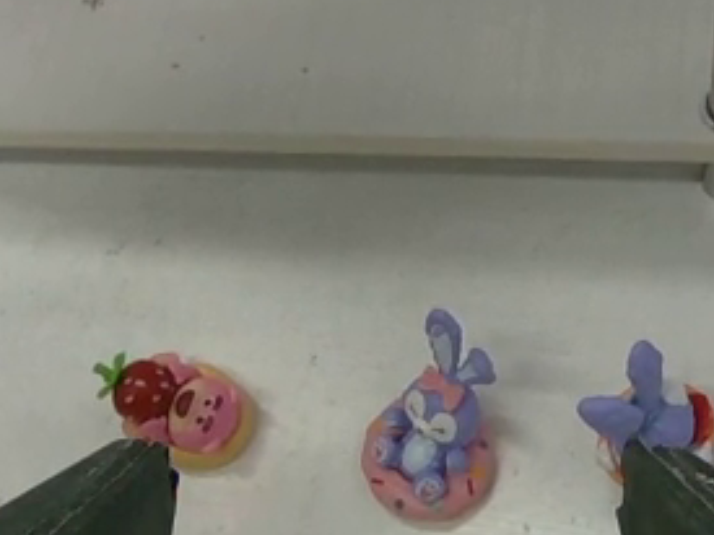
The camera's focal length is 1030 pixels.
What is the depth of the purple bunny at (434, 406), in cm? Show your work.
Actual size ~ 3.6 cm
Opposite edges: (406, 393), (479, 427)
Size in the image = sqrt((479 - 406)**2 + (427 - 393)**2) = 81 px
Depth = focal length * actual size / size in the image = 1030 * 3.6 / 81 = 45.8 cm
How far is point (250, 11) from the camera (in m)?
0.549
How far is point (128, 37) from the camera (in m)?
0.561
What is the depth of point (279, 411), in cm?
52.1
